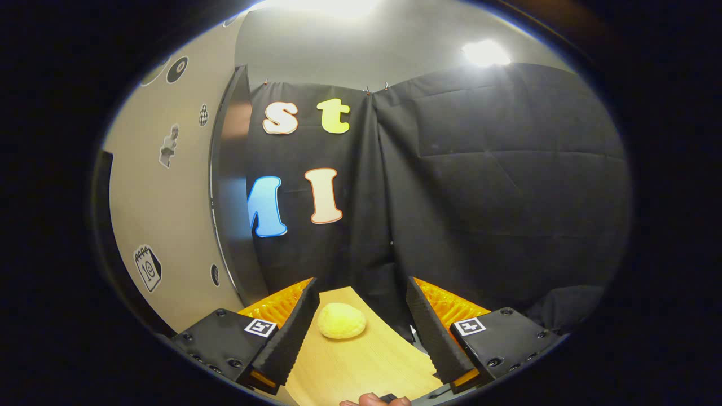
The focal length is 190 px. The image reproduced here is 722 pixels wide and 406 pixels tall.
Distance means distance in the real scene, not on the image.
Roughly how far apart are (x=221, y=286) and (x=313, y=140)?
85.1 centimetres

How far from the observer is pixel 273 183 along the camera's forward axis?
72.5cm

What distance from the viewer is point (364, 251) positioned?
94.6cm

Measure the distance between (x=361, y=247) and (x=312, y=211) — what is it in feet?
1.114

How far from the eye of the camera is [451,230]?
2.335ft

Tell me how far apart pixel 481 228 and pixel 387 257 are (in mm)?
522

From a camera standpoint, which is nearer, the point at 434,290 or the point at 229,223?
the point at 434,290

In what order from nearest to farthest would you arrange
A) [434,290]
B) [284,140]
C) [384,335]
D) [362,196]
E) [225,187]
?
[434,290] < [225,187] < [384,335] < [284,140] < [362,196]

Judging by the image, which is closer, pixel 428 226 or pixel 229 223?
pixel 229 223

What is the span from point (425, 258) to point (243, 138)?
0.917 meters

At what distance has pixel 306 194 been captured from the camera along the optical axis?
84.3 cm

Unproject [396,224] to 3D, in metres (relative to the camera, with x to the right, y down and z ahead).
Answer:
(0.171, 0.098, 0.881)

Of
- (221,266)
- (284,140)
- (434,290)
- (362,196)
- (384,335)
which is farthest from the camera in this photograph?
(362,196)

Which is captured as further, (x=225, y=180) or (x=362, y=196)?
(x=362, y=196)

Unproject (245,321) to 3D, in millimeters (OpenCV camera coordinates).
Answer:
(-61, 68, 61)

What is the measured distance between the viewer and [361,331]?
460 millimetres

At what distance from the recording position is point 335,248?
0.924m

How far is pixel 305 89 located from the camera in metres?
0.823

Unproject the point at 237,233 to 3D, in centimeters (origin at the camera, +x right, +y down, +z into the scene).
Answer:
(-31.3, 7.5, 37.1)

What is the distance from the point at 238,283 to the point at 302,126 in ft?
2.840

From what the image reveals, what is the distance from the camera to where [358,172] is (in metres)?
0.946

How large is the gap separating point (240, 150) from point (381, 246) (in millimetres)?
819

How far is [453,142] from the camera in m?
0.675
